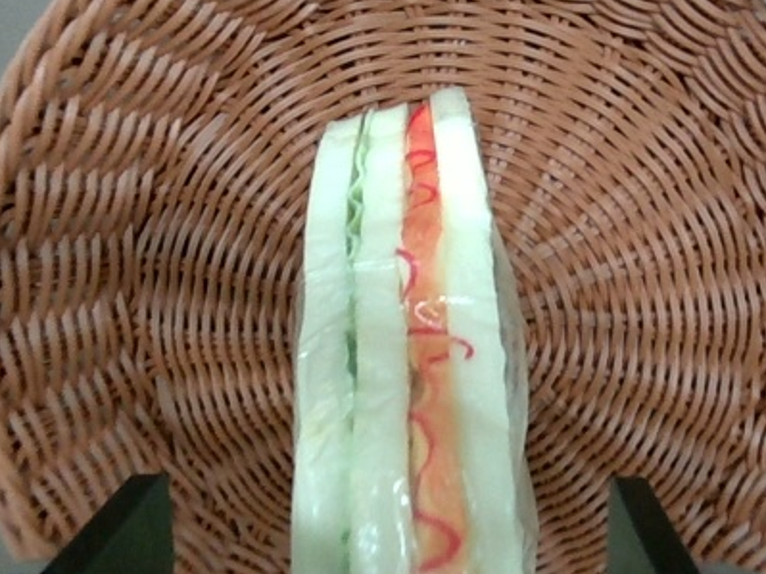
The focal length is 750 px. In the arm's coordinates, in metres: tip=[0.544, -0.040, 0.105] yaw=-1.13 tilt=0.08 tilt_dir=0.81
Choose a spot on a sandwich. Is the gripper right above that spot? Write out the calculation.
Sandwich: pixel (406, 356)
Spot straight below the gripper: (395, 488)
Offset right in the picture ≈ 0.002 m
Offset up in the picture ≈ 0.028 m
Picture right, in the arm's axes = (cos(yaw), sin(yaw)) = (cos(-1.13), sin(-1.13)) = (0.427, -0.904)
Picture up, in the arm's axes = (-sin(yaw), cos(yaw)) = (0.904, 0.427)
Move = offset right × picture right + offset up × picture up = 0.002 × (0.427, -0.904) + 0.028 × (0.904, 0.427) = (0.026, 0.010) m
Target = tip + move = (0.544, -0.040) + (0.026, 0.010) = (0.570, -0.030) m
Distance to move = √(0.026² + 0.010²) = 0.028 m
Lined up (within 0.02 m)? 0.028 ≥ 0.02, so no
